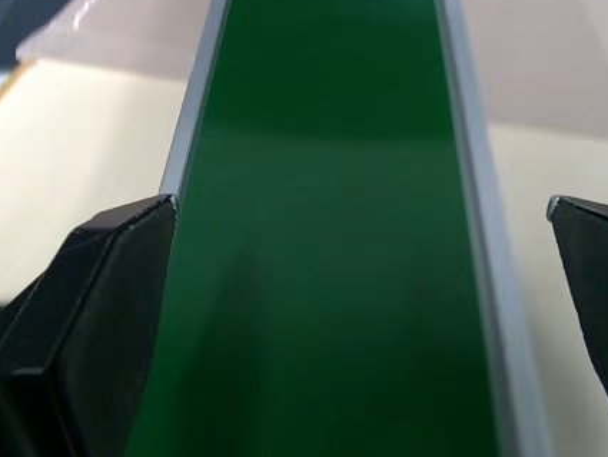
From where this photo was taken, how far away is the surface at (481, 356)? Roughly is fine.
It's 5 in away.
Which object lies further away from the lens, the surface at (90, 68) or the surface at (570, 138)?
Looks like the surface at (90, 68).
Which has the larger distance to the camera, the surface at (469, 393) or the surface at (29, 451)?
The surface at (469, 393) is deeper.
